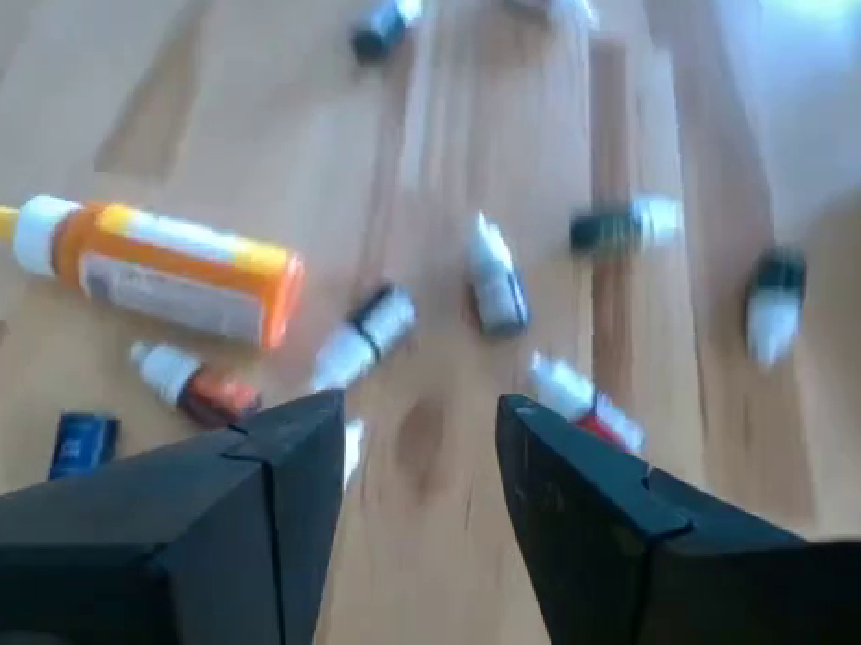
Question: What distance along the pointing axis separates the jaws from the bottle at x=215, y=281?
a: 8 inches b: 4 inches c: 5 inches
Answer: b

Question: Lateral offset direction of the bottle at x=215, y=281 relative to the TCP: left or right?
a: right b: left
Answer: b

